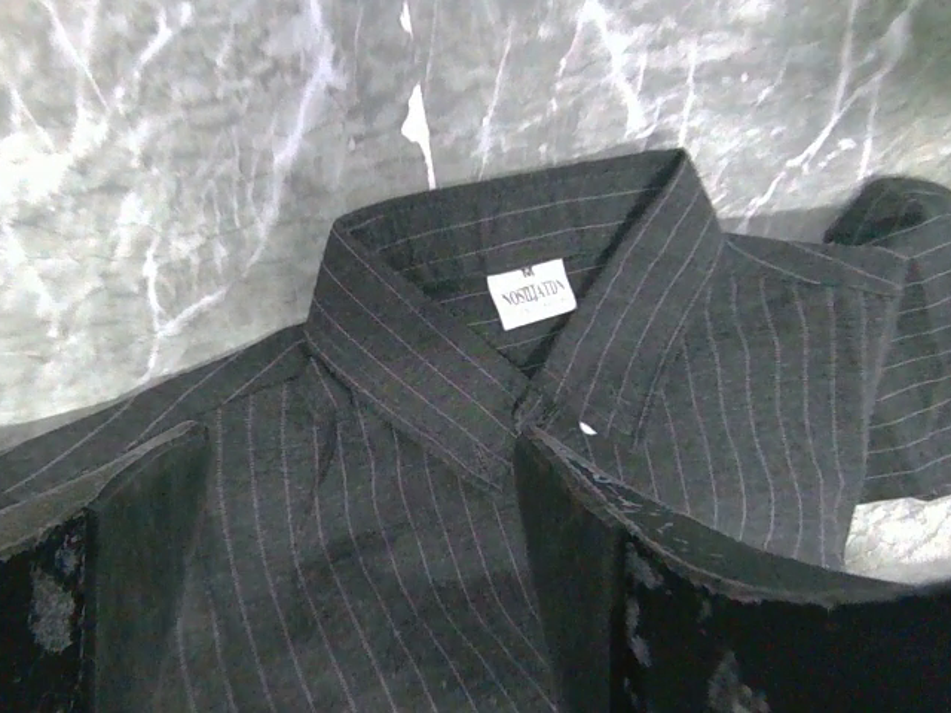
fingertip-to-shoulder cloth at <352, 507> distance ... 10 cm.
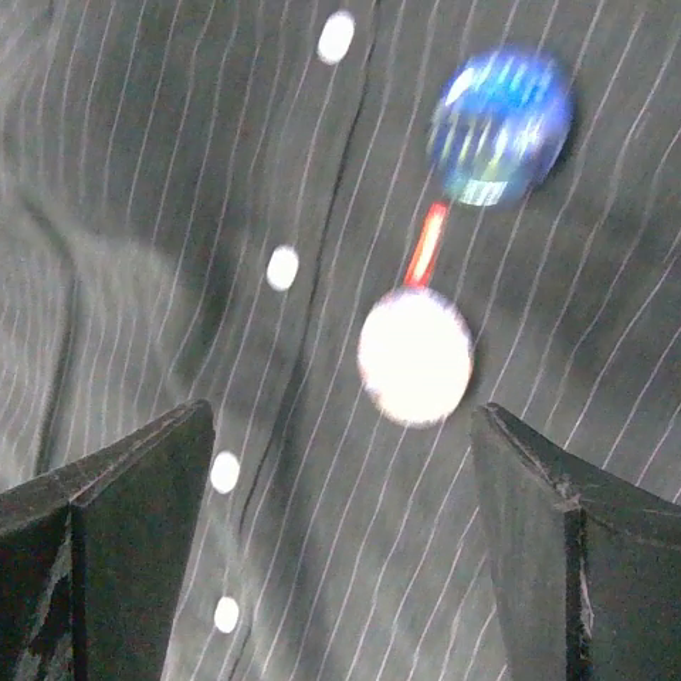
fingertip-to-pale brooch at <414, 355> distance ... 6 cm.
